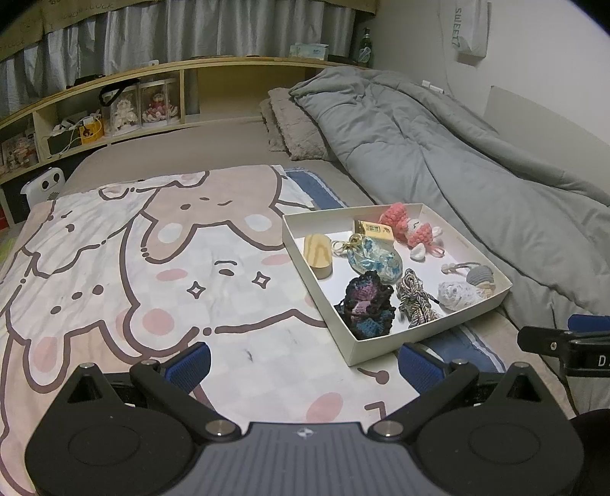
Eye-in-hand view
<question>What's the depth to pixel (187, 103)? Roughly is fine.</question>
<answer>~45in.</answer>
<question>Which of these is closer to the viewer: pixel (185, 414) or pixel (72, 243)?</question>
<answer>Pixel (185, 414).</answer>
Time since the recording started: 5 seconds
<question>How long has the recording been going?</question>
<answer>5 seconds.</answer>
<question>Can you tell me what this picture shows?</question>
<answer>A robot gripper faces a bed with a cartoon-animal blanket, a grey comforter and a shallow white box holding several small items, with a shelf and curtains behind.</answer>
<question>Which object lies further away from the lens, pixel (401, 405) or the cartoon-bear printed blanket at (160, 267)?</question>
<answer>The cartoon-bear printed blanket at (160, 267).</answer>
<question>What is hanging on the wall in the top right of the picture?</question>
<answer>It looks like a pale bag hanging on the wall.</answer>
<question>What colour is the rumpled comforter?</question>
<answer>The rumpled comforter is grey.</answer>
<question>Pixel (264, 220) vs pixel (295, 414): how much deeper into the scene is the first? Roughly is fine.</question>
<answer>~11in.</answer>
